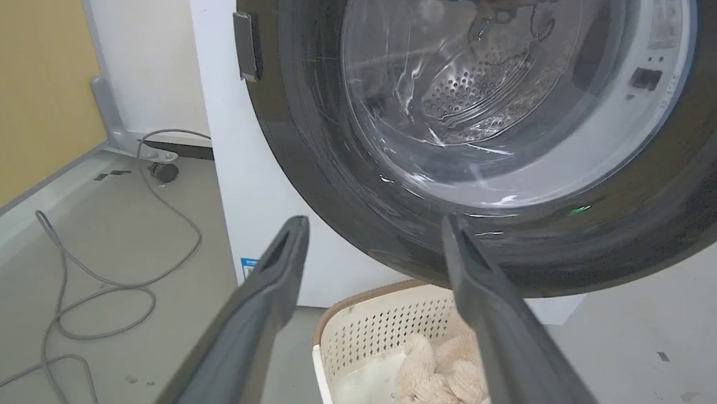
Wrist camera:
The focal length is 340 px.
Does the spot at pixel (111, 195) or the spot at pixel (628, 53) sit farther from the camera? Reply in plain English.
the spot at pixel (111, 195)

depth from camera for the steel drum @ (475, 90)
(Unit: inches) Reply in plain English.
17.0 in.

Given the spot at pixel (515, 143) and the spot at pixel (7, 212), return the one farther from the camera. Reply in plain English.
The spot at pixel (7, 212) is further.

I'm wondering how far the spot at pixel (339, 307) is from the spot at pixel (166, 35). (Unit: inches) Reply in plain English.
Estimated: 33.4 in.

